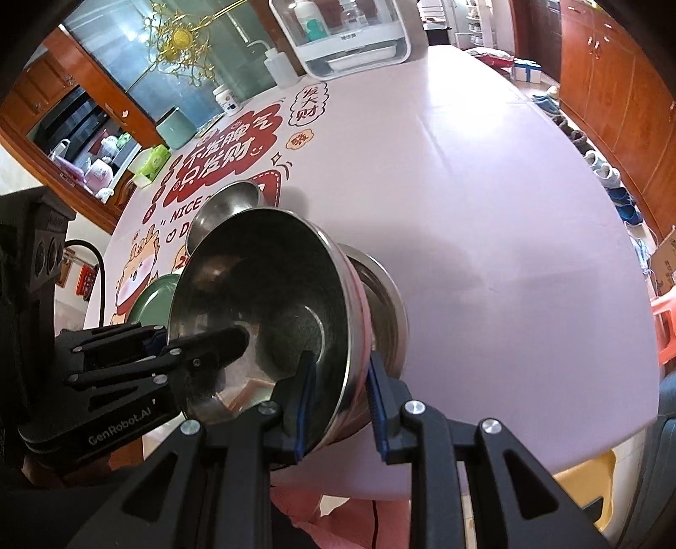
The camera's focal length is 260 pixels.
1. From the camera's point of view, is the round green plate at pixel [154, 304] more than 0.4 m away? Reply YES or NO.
NO.
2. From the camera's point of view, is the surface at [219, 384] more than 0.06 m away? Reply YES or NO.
YES.
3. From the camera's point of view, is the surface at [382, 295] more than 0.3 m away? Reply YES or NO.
NO.
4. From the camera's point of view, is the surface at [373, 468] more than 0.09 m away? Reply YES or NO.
YES.
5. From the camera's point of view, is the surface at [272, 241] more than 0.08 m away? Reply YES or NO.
YES.
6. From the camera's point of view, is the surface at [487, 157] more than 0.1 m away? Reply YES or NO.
YES.
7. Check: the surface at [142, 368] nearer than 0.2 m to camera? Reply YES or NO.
YES.
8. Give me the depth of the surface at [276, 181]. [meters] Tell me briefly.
Close to 0.337 m.
